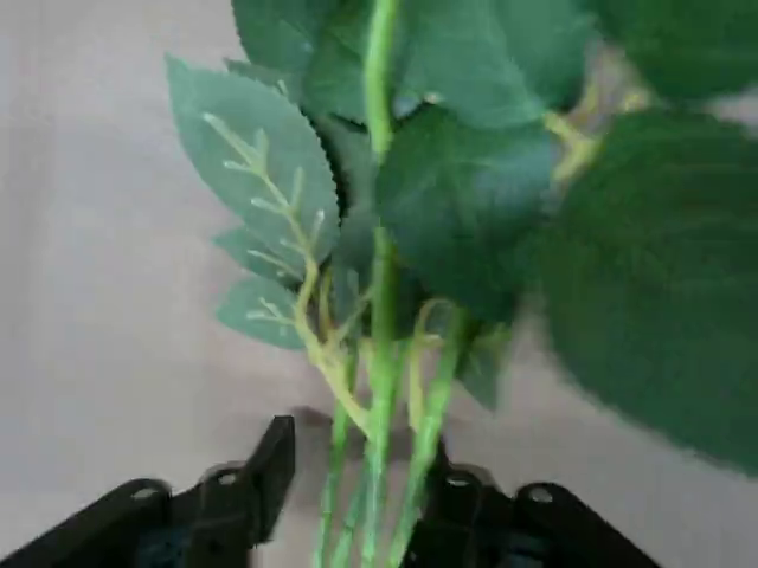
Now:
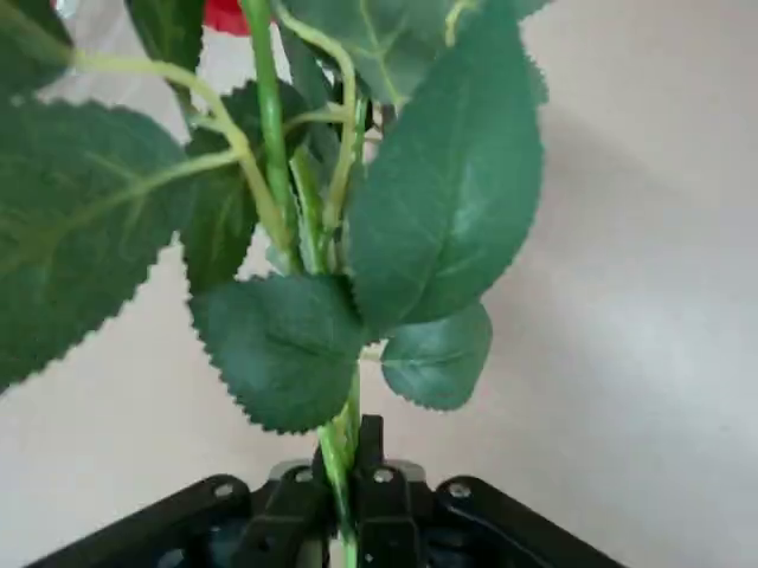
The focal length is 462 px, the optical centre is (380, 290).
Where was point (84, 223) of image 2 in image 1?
moved
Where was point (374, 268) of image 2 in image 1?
moved
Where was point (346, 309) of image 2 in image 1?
moved
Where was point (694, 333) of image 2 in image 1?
out of view
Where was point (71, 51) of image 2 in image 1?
moved
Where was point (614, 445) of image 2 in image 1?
out of view
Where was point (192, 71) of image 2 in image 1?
moved
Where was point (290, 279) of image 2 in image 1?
moved
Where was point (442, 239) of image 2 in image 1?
moved
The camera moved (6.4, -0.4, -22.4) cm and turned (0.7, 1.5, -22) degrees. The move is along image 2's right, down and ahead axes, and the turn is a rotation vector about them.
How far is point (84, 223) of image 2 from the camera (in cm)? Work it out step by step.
Same point in image 1: it moved, so can't triangulate
Estimated depth: about 6.6 cm
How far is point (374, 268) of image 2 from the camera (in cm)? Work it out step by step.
Same point in image 1: it moved, so can't triangulate
Estimated depth: about 7.7 cm
